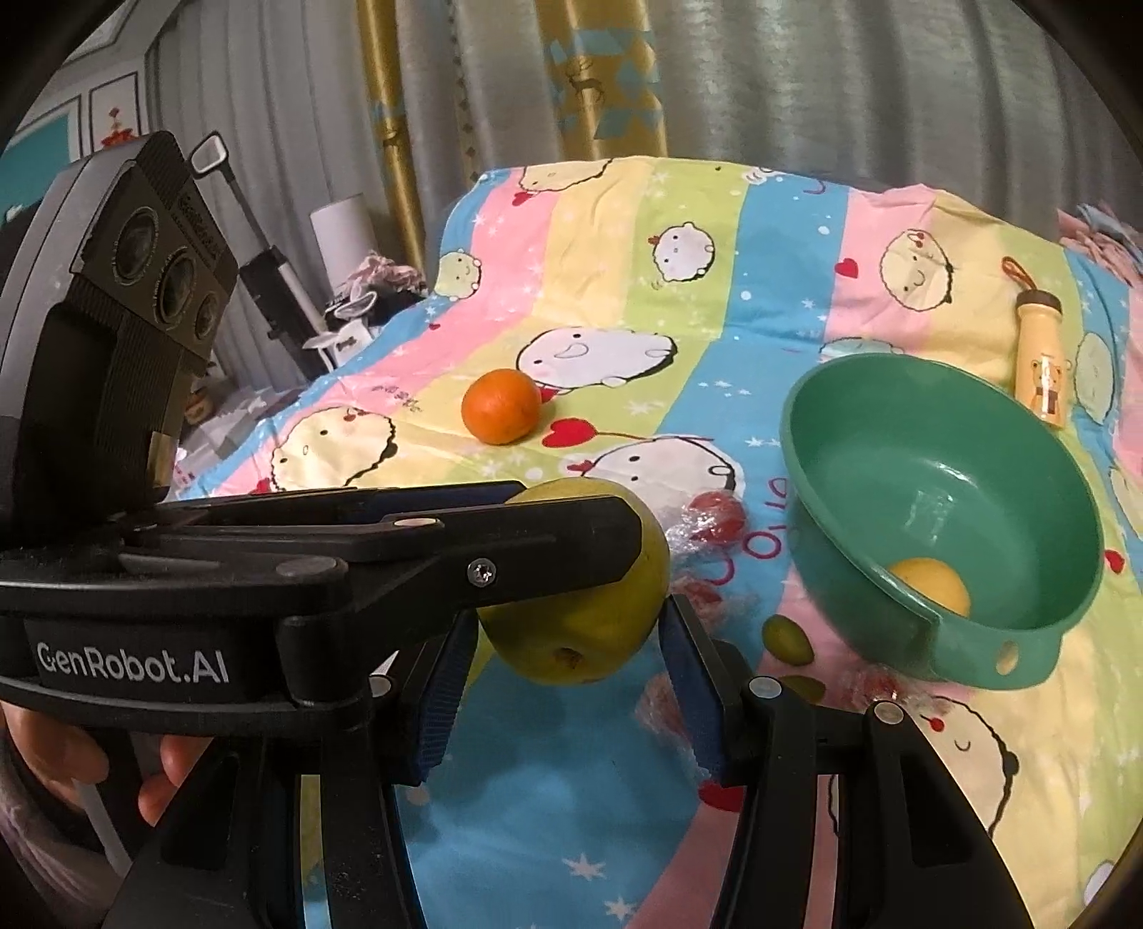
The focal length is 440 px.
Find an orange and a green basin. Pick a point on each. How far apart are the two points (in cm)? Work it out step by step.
Orange: pixel (501, 401), depth ~ 32.7 cm
Green basin: pixel (906, 456), depth ~ 24.3 cm
Offset across the image ~ 29.2 cm
Depth offset = 32.7 - 24.3 = 8.4 cm
Total distance = sqrt(offset across the image**2 + depth offset**2) = sqrt(29.2**2 + 8.4**2) = 30.4 cm
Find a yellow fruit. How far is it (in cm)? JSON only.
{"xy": [577, 637], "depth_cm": 9.7}
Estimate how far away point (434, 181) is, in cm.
84.2
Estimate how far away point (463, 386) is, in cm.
43.0
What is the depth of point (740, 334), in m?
0.463
